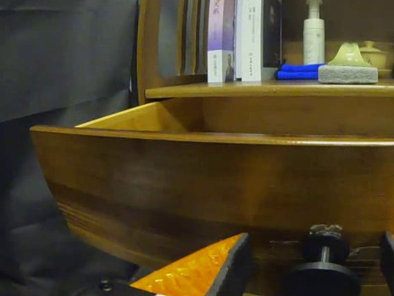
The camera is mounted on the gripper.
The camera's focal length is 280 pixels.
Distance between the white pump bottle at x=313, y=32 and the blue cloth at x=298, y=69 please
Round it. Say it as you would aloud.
Eleven centimetres.
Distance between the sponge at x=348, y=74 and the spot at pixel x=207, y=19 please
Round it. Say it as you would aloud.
Thirty-three centimetres.
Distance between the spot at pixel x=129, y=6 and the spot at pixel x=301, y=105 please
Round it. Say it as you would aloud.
Eighty-five centimetres.
